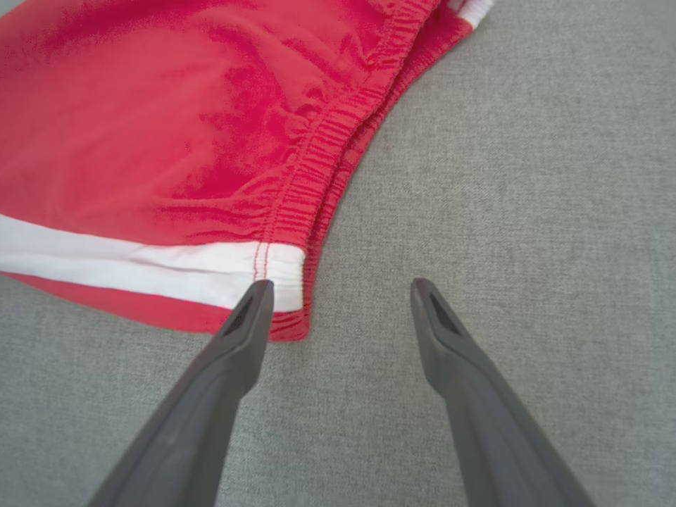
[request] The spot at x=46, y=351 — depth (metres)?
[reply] Approximately 0.157 metres.
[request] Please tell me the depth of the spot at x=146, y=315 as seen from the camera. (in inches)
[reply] Approximately 5.7 inches.
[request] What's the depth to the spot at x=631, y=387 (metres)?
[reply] Approximately 0.116 metres.
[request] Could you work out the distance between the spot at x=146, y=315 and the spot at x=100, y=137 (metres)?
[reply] Approximately 0.091 metres.
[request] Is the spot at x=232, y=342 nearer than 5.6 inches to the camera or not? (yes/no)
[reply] Yes.
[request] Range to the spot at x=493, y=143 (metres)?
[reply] Approximately 0.148 metres.
